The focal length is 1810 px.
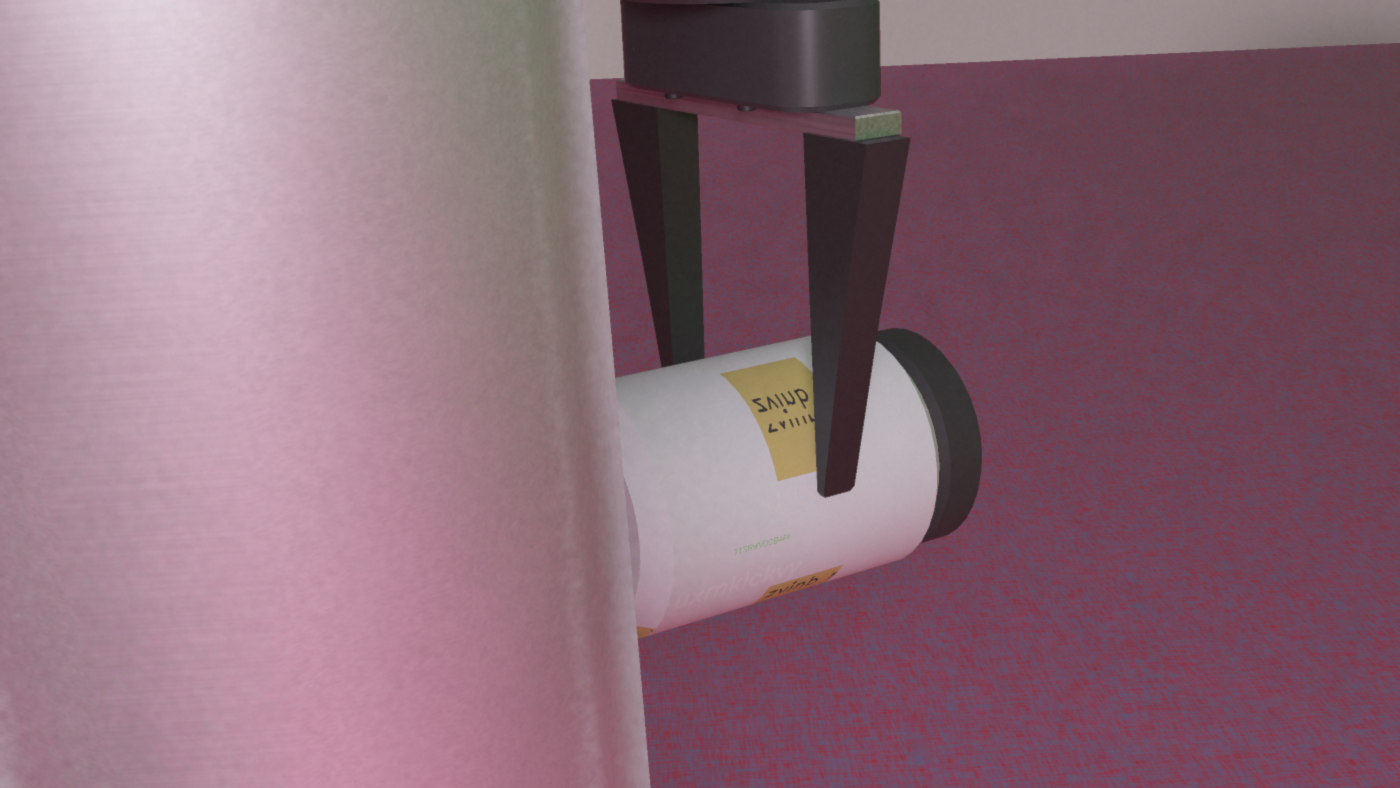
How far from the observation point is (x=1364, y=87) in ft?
11.793

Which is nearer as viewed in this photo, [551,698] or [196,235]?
[196,235]

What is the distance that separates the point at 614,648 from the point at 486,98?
0.161 feet

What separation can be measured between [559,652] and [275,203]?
0.043m

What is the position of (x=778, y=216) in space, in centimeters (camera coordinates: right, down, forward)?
(11.0, -24.8, 252.6)

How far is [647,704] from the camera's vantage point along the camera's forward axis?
107.7cm

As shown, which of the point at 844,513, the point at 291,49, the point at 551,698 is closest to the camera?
the point at 291,49

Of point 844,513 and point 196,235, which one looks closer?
point 196,235

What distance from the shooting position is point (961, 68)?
4161 millimetres

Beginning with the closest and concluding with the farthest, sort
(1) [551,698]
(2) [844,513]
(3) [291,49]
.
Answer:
(3) [291,49], (1) [551,698], (2) [844,513]

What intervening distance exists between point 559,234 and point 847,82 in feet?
1.025

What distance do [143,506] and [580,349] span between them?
33mm

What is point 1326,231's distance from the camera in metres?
2.297

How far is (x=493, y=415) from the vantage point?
122 millimetres

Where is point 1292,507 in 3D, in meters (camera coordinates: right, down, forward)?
(0.443, 0.085, 1.354)

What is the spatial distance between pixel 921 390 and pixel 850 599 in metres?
0.739

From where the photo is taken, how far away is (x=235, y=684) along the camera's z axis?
120 millimetres

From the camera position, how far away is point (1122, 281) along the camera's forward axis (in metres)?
2.075

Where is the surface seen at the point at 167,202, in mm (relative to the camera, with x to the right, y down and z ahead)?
(-31, -11, 106)

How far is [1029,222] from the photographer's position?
242.1 cm

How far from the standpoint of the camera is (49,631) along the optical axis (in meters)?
0.120
